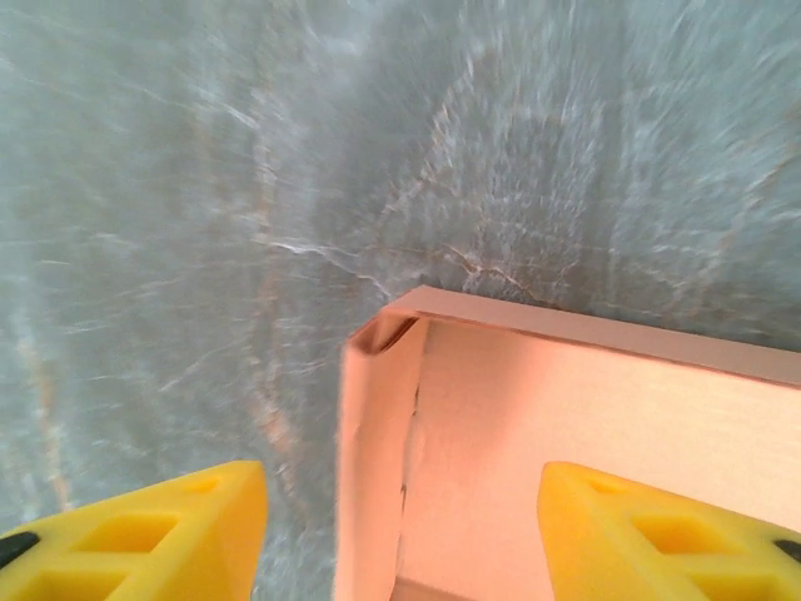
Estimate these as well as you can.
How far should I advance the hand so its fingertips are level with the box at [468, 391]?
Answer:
About 1.7 in
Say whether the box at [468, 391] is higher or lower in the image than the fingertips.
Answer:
Higher
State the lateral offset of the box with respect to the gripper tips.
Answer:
0.7 in right
